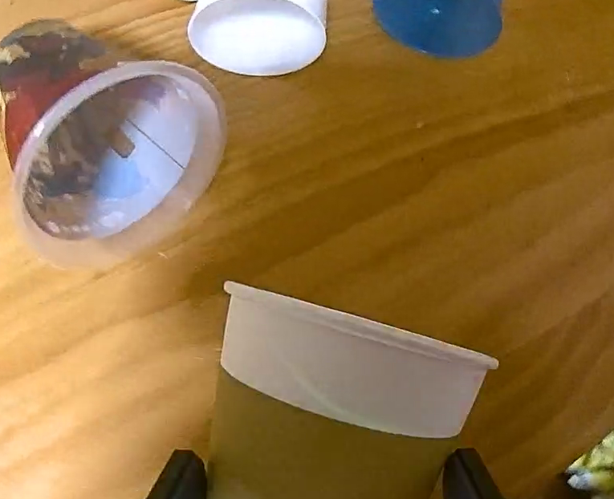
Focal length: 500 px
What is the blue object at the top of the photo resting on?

It is resting on a wooden surface.

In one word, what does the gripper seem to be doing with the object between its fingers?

Grasping

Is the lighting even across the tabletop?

No, the left side of the tabletop is brighter than the right.

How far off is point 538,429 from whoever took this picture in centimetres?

19.2

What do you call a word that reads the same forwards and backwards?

A palindrome

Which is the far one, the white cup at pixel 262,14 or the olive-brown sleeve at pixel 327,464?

white cup

